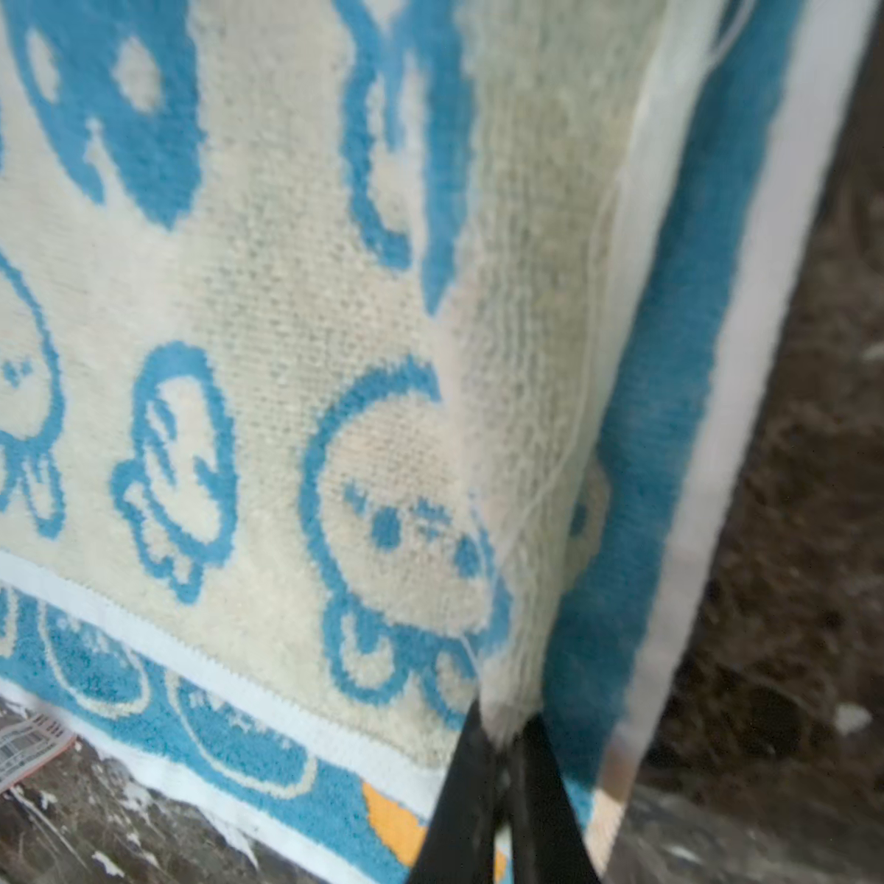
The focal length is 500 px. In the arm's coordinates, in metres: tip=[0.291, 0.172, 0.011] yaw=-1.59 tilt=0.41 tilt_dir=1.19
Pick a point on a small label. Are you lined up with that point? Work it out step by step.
Small label: at (9, 756)
Spot straight below the gripper: (503, 714)
Gap right in the picture ~ -0.200 m
Gap up in the picture ~ -0.090 m
Picture right, in the arm's axes = (cos(yaw), sin(yaw)) = (cos(-1.59), sin(-1.59)) = (-0.019, -1.000)
Picture up, in the arm's axes = (-sin(yaw), cos(yaw)) = (1.000, -0.019)
Move = gap right * picture right + gap up * picture up = -0.200 * (-0.019, -1.000) + (-0.090) * (1.000, -0.019) = (-0.086, 0.202) m
New position = tip + move = (0.291, 0.172) + (-0.086, 0.202) = (0.205, 0.374) m
Length of the move = sqrt((-0.086)**2 + 0.202**2) = 0.220 m
Lined up (within 0.02 m)? 0.220 >= 0.02, so no
